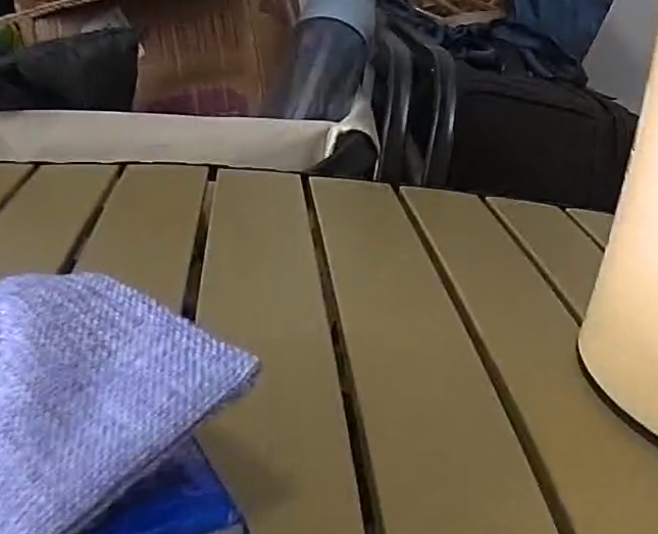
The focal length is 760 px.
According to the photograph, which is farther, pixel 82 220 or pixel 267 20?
pixel 267 20

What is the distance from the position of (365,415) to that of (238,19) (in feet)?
1.53

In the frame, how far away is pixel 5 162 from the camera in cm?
48.5

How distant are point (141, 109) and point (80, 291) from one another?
464mm

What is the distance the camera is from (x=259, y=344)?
0.29 meters

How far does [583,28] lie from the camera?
2.776ft

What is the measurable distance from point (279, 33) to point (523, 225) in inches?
12.74

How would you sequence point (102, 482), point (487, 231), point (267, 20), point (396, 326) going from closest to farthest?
point (102, 482)
point (396, 326)
point (487, 231)
point (267, 20)

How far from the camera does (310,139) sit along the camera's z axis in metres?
0.54

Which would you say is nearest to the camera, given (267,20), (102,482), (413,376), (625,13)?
(102,482)

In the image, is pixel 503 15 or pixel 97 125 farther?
pixel 503 15

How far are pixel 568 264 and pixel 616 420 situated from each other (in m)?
0.16

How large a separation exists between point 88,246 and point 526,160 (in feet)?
1.45

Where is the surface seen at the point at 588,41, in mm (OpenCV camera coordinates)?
(313, -287, 865)

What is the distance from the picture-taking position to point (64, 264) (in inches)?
13.49

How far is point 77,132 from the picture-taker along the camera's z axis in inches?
20.66

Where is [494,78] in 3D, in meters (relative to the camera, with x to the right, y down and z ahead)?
(0.159, -0.186, 0.710)

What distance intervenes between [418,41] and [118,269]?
368 millimetres

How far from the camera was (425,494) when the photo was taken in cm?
21.6

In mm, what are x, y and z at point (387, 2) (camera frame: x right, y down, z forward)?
(73, -327, 889)

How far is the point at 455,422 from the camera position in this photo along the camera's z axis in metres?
0.26

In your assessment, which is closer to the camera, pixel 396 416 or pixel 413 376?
pixel 396 416

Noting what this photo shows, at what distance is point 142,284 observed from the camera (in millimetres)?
328
